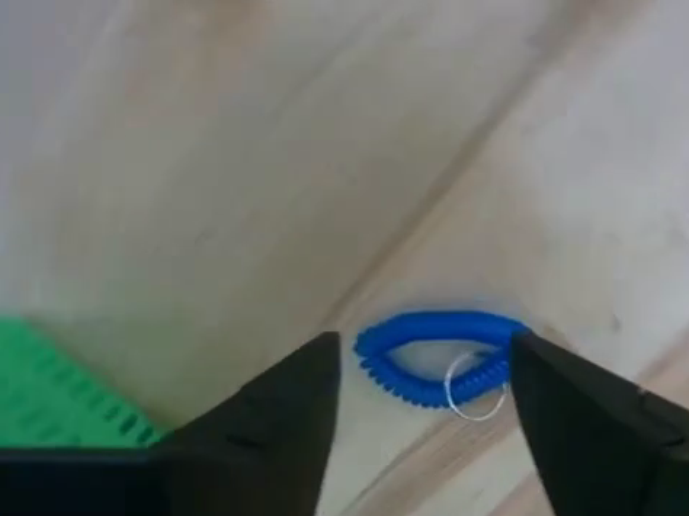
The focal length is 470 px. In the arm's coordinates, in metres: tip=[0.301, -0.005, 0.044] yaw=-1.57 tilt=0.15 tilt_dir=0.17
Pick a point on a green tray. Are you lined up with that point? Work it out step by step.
Green tray: pixel (7, 394)
Where the gripper would land: (419, 290)
Error right in the picture ≈ -0.121 m
Error up in the picture ≈ -0.024 m
Picture right, in the arm's axes = (cos(yaw), sin(yaw)) = (cos(-1.57), sin(-1.57)) = (0.001, -1.000)
Picture up, in the arm's axes = (-sin(yaw), cos(yaw)) = (1.000, 0.001)
Move = error right × picture right + error up × picture up = -0.121 × (0.001, -1.000) + (-0.024) × (1.000, 0.001) = (-0.024, 0.121) m
New position = tip + move = (0.301, -0.005) + (-0.024, 0.121) = (0.277, 0.116) m
Length of the move = √((-0.024)² + 0.121²) = 0.123 m
Lined up (within 0.02 m)? 0.123 ≥ 0.02, so no
